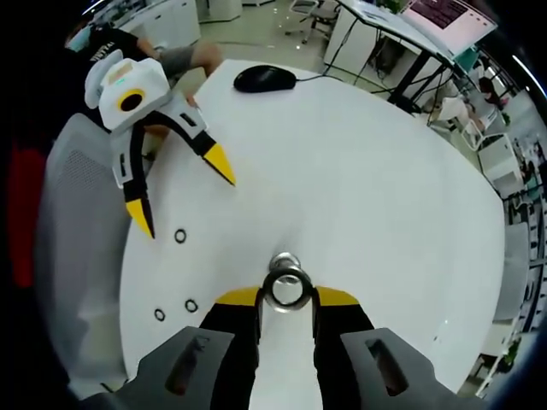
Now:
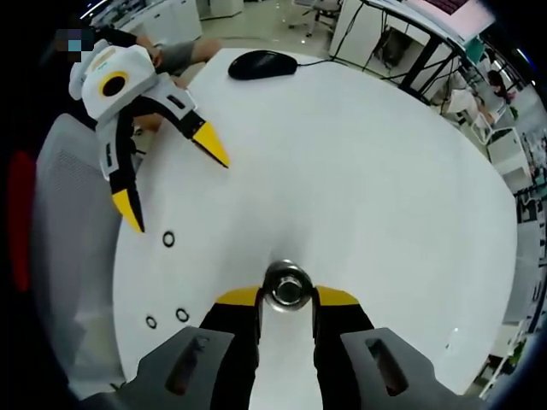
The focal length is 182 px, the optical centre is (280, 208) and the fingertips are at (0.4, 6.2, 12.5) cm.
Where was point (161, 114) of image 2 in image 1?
[173, 129]
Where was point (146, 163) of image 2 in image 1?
[155, 171]
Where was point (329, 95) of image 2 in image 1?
[325, 110]
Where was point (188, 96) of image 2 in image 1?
[199, 115]
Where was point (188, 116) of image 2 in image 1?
[200, 136]
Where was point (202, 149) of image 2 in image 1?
[211, 166]
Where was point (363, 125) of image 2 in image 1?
[355, 139]
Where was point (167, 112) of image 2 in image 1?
[179, 129]
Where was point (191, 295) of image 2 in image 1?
[198, 289]
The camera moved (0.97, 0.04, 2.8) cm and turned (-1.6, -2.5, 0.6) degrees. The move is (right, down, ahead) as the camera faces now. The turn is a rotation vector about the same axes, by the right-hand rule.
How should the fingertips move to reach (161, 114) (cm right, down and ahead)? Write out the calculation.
Same point in image 1: (173, 129)
Lens distortion: too large to triangulate
Depth ≈ 14.5 cm
Right of the camera ≈ -12.8 cm
Down from the camera ≈ -10.2 cm
Offset = (right, down, depth) - fingertips = (-12.8, -10.2, 14.5) - (0.4, 6.2, 12.5) = (-13.2, -16.4, 2.0) cm
Between the fingers? no
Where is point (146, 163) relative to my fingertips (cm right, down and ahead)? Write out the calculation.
Same point in image 1: (155, 171)
Lens distortion: too large to triangulate
Depth ≈ 19.9 cm
Right of the camera ≈ -18.8 cm
Down from the camera ≈ -6.4 cm
Offset = (right, down, depth) - fingertips = (-18.8, -6.4, 19.9) - (0.4, 6.2, 12.5) = (-19.2, -12.6, 7.4) cm
Between the fingers? no
